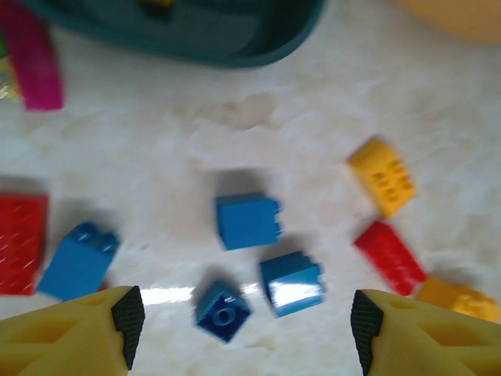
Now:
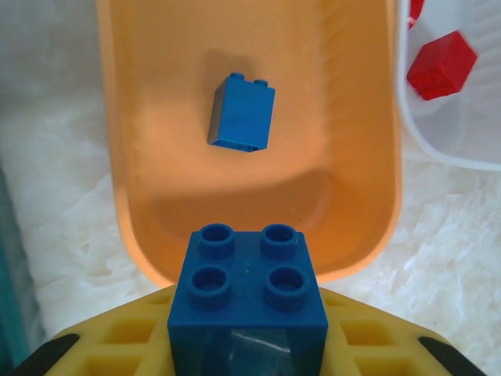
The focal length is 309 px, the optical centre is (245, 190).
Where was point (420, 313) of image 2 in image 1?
out of view
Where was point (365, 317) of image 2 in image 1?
on the gripper
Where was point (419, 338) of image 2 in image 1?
on the gripper
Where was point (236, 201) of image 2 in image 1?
out of view
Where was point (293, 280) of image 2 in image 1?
on the gripper
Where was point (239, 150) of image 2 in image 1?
out of view
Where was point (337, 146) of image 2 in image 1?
out of view
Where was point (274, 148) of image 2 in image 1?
out of view
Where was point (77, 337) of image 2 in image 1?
on the gripper
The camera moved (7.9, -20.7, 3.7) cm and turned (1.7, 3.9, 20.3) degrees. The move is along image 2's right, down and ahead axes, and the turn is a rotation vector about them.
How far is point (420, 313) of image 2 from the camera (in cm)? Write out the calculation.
Match in image 1: out of view, so can't triangulate
Depth by eye ≈ 28.6 cm
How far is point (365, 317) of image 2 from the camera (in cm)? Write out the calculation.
Match in image 1: it moves with the camera, so can't triangulate
Depth by eye ≈ 7.1 cm
